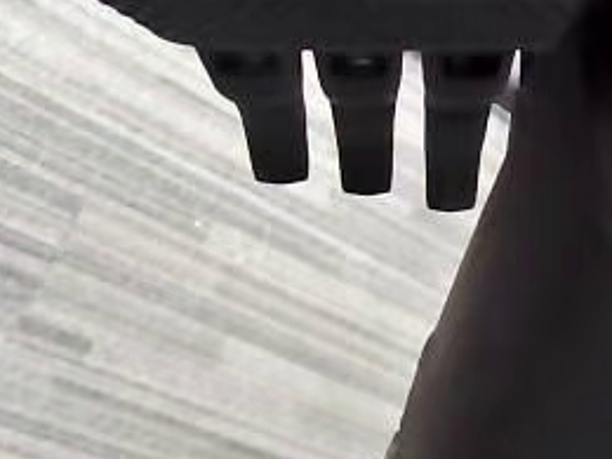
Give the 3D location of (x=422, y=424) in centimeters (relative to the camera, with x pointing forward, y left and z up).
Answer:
(7.8, -1.3, -2.2)

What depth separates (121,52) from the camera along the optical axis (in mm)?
765

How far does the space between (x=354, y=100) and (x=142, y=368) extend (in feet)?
1.80

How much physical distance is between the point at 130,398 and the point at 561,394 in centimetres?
61.2

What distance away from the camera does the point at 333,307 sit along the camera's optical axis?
76.4cm

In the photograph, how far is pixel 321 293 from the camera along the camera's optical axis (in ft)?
2.51

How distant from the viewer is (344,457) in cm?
70.2

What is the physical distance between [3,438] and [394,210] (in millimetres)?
471

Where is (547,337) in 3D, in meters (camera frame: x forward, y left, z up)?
(0.059, -0.021, -0.009)

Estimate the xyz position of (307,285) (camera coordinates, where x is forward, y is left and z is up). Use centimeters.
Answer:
(76.0, -0.3, -6.1)

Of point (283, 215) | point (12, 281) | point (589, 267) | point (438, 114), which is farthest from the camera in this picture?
point (283, 215)

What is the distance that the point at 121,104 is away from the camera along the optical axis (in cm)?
74.1

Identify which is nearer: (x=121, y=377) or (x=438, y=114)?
(x=438, y=114)

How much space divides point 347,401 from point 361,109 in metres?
0.62

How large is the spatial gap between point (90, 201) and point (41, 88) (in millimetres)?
115

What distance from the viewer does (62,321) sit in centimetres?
63.4

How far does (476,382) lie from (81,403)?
59.6cm

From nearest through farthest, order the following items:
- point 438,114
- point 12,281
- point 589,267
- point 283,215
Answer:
point 589,267, point 438,114, point 12,281, point 283,215

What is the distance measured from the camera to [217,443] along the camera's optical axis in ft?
2.14

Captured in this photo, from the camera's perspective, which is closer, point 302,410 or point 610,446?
point 610,446

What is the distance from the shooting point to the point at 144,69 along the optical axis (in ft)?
2.53

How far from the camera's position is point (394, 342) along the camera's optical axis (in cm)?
78.3

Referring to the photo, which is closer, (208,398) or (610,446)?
(610,446)
